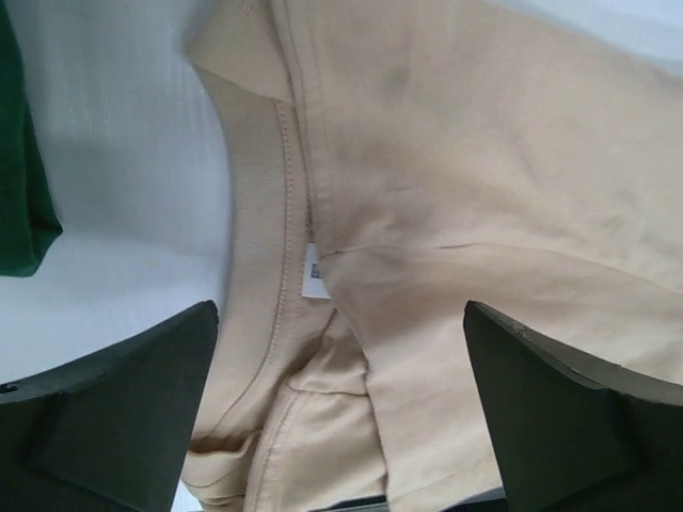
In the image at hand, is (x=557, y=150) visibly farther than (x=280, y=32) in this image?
Yes

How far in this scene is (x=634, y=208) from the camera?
0.19 metres

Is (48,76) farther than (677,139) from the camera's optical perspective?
No

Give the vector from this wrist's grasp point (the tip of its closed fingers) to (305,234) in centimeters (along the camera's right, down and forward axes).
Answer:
(-1.1, -2.8, 1.4)

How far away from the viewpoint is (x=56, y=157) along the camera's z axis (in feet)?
0.45

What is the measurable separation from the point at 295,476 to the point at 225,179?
0.463 feet

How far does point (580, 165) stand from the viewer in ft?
0.58

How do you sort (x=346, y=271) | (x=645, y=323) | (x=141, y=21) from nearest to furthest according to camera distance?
(x=141, y=21)
(x=346, y=271)
(x=645, y=323)

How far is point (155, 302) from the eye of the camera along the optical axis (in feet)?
0.53

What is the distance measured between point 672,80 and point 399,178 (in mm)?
125

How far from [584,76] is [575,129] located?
20 millimetres

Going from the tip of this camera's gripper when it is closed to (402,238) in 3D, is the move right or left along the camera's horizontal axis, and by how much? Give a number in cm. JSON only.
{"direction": "right", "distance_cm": 2.8}

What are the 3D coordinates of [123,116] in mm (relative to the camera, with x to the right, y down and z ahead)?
(-70, -47, 135)

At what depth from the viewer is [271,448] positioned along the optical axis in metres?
0.19

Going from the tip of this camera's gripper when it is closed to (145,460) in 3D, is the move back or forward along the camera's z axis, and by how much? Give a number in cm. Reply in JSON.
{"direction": "back", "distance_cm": 5.3}

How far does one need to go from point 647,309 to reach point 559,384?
0.18 metres

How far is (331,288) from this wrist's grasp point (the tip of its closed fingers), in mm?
25

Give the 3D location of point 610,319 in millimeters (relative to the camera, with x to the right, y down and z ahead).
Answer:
(143, 31, 217)

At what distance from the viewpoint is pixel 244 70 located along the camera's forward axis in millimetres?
137

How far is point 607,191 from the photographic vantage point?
0.611 feet

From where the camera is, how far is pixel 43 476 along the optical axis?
0.216 ft

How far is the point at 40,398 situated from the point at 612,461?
0.09 meters

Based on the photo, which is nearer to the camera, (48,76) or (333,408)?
(48,76)

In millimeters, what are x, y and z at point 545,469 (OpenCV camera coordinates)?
(45, 45, 90)

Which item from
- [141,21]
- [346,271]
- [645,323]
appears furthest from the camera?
[645,323]

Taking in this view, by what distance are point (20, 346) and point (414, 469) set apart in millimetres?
190

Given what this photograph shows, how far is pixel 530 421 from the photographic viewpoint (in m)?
0.10
